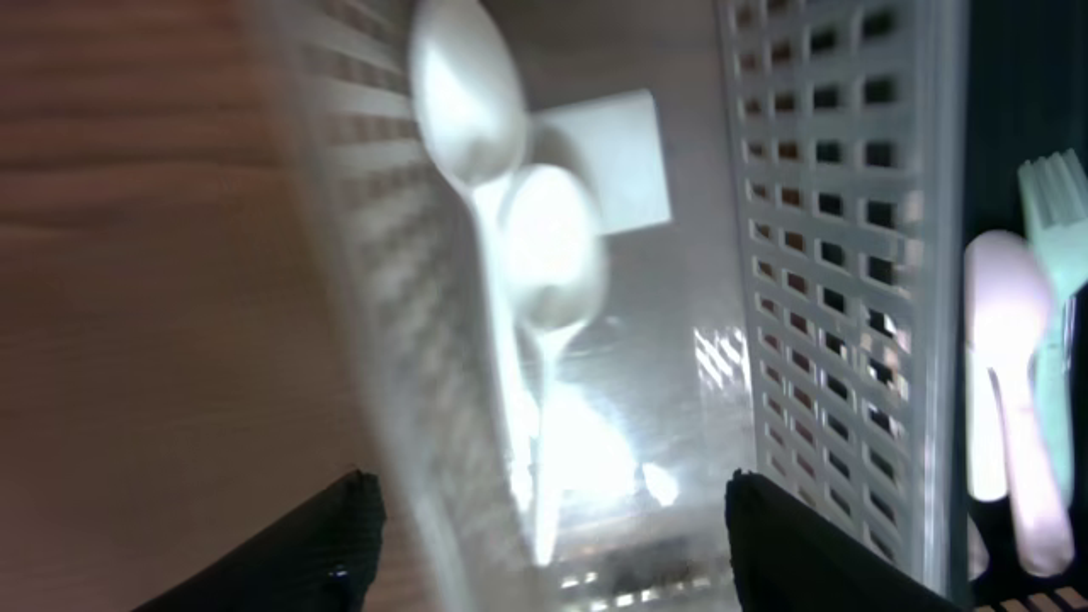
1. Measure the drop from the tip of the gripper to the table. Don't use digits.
Twelve centimetres
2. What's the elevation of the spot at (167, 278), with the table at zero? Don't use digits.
Zero centimetres
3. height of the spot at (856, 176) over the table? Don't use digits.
Six centimetres
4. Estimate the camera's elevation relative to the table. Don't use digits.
Twenty centimetres
